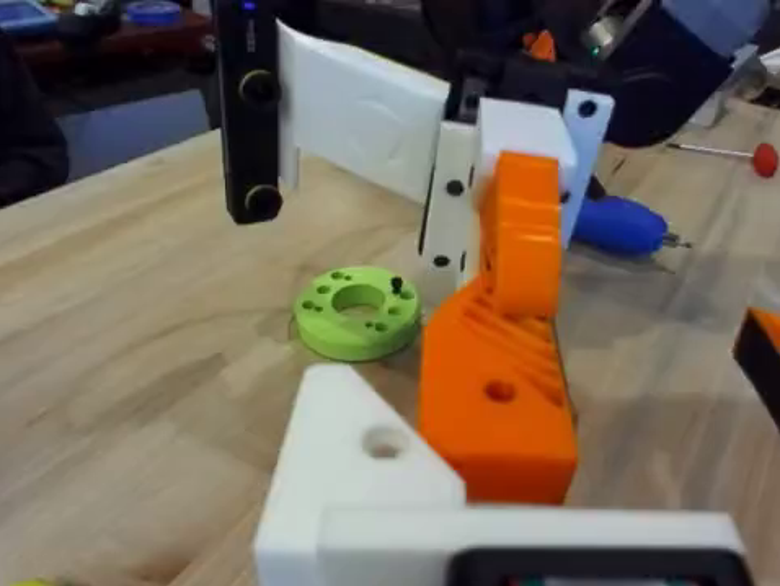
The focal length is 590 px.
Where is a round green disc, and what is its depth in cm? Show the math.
Pixel: (358, 310)
Endpoints: (292, 314), (420, 314)
Size in pixels = 420 - 292 = 128 px
True size ≈ 8.8 cm
Distance = focal length × true size / size in pixels = 590 × 8.8 / 128 = 40.6 cm
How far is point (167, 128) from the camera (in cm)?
143.7
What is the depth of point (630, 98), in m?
0.32
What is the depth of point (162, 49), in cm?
143.7
